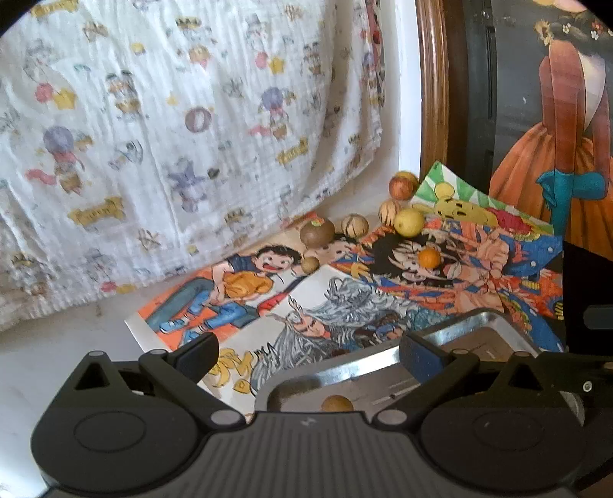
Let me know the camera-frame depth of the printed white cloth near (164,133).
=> About 0.29 m.
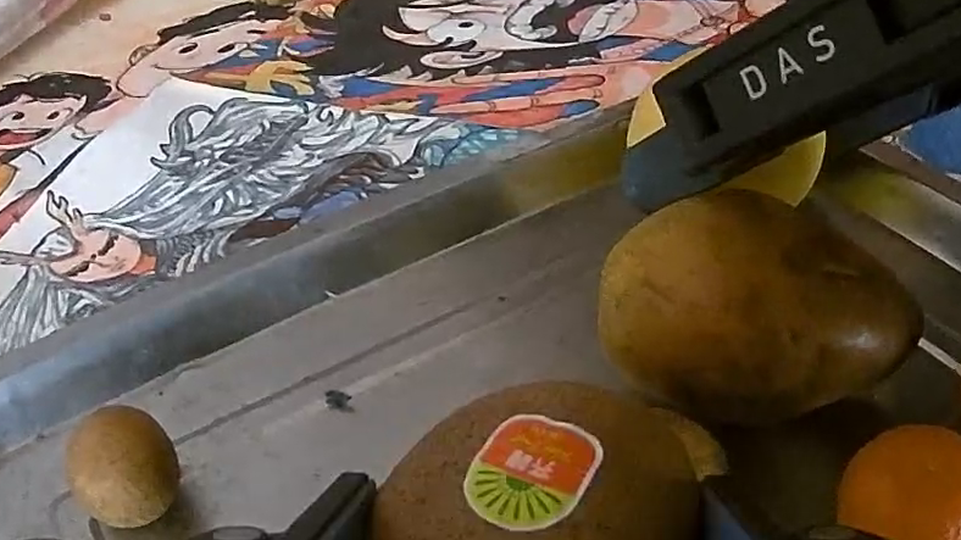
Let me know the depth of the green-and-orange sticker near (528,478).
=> About 0.13 m.
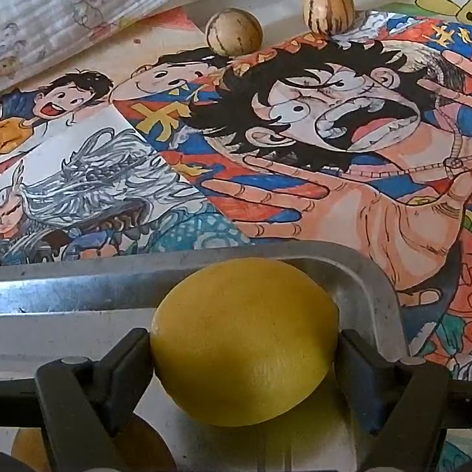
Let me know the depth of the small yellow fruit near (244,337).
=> About 0.12 m.
